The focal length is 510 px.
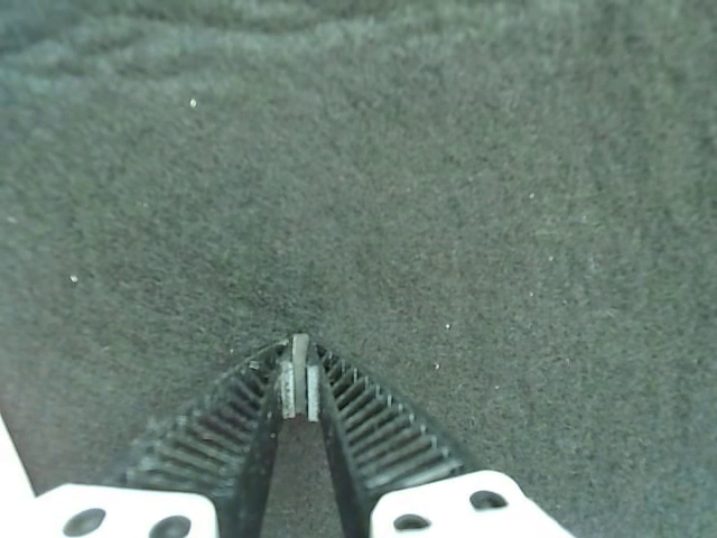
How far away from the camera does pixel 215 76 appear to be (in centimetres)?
13.6

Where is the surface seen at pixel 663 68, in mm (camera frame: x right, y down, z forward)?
(85, -52, 136)

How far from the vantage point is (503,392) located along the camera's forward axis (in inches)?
6.54

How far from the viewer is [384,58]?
136 millimetres

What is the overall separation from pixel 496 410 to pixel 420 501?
102 millimetres

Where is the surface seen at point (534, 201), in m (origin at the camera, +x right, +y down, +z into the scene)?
(0.055, -0.018, 0.149)

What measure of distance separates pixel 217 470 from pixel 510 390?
0.367 feet

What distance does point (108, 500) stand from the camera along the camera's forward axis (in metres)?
0.071

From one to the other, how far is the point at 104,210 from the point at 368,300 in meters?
0.080

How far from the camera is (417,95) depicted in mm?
140

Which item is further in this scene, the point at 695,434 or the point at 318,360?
the point at 695,434

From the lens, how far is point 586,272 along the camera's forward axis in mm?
154

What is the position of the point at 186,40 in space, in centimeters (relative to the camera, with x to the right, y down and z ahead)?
(-4.1, -5.7, 13.2)

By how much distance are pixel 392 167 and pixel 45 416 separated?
0.421ft

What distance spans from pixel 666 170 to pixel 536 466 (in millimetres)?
102

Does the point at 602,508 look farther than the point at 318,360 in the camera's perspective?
Yes

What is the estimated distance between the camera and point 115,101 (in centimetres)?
13.8

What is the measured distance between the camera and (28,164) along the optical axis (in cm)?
14.1

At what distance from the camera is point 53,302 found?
14.8 cm
